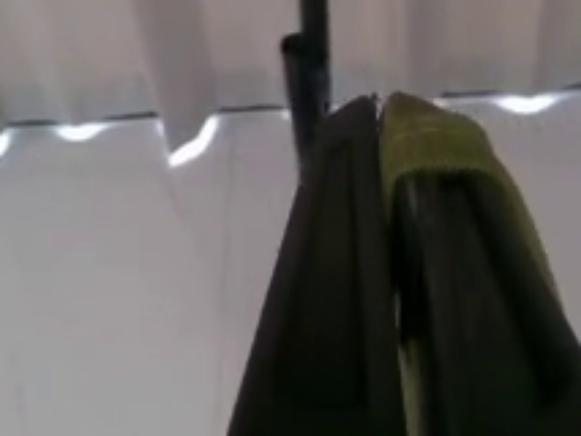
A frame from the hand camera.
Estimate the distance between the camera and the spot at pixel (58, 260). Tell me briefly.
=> 1.46 m.
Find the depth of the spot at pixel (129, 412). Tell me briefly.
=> 1.29 m or so.
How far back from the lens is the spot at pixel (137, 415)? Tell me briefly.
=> 1.28 m.
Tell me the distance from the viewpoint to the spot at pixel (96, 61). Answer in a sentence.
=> The camera is 1.53 m from the spot at pixel (96, 61).
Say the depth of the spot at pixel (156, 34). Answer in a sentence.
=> It's about 1.41 m away.
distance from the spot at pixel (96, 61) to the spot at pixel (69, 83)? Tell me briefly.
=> Estimated: 0.08 m.
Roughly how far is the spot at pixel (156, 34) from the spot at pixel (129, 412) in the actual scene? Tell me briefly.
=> About 0.58 m.
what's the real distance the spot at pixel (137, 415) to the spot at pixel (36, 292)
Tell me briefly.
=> 0.28 m
